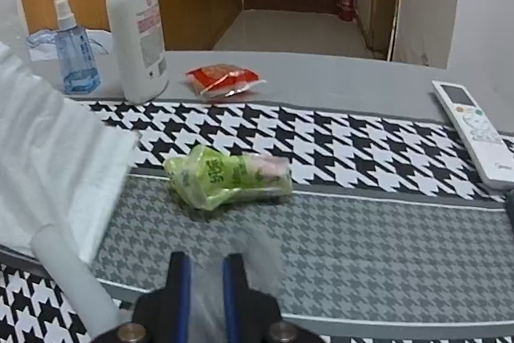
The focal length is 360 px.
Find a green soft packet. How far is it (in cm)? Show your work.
Pixel: (227, 175)
Opposite edges: (171, 185), (286, 160)
Size in pixels = sqrt((286 - 171)**2 + (185 - 160)**2) = 118 px
Real size ~ 8.2 cm
Depth = focal length * real size / size in pixels = 360 * 8.2 / 118 = 25.0 cm
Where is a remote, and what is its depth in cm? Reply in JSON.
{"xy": [476, 131], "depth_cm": 27.2}
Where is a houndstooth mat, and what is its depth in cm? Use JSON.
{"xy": [380, 147], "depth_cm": 29.8}
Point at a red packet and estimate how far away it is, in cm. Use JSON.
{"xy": [222, 79], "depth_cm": 37.4}
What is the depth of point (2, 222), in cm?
20.6
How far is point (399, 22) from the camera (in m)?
1.658
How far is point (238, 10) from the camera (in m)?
3.430
